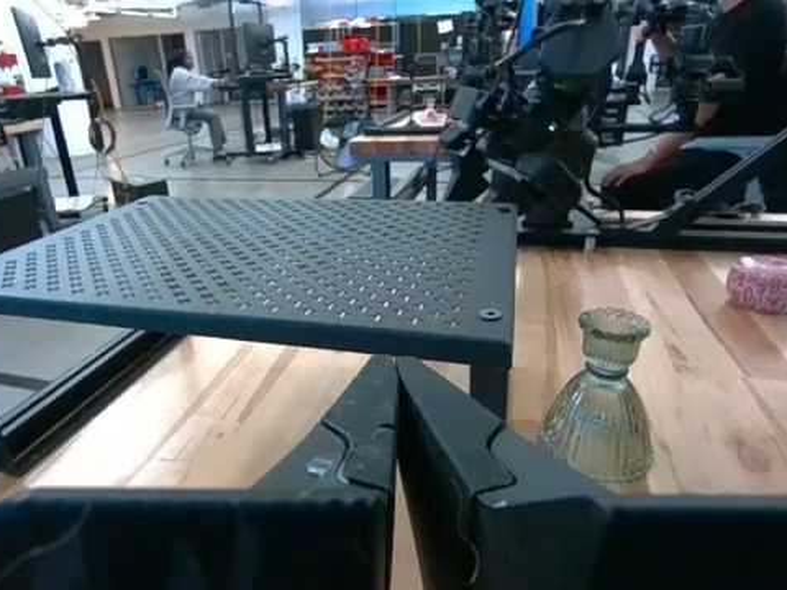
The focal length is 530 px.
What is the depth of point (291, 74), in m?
4.024
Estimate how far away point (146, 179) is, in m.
3.779
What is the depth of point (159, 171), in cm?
398.2
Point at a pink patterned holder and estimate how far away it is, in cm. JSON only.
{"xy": [768, 281], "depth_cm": 49.4}
